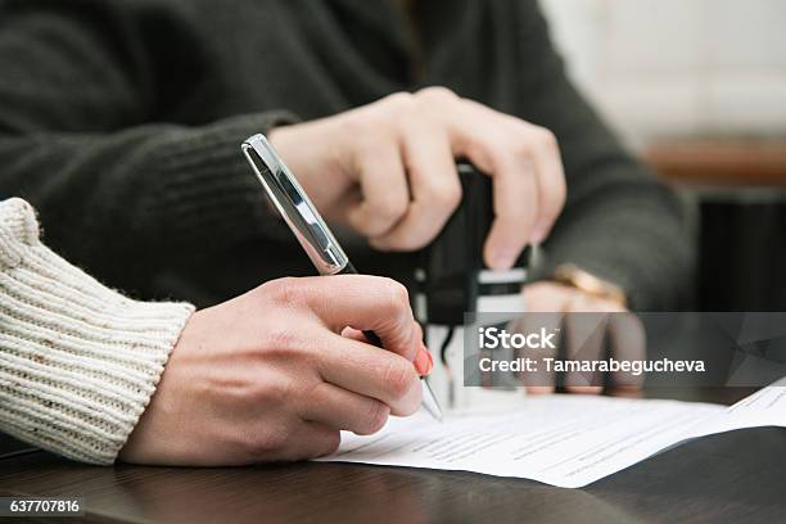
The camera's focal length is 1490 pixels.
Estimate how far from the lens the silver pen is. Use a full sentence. The estimated depth of the silver pen from the camera is 23.0 inches.
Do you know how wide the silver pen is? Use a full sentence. Measured across, the silver pen comes to 0.5 inches.
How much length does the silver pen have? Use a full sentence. The real-world length of the silver pen comes to approximately 5.2 inches.
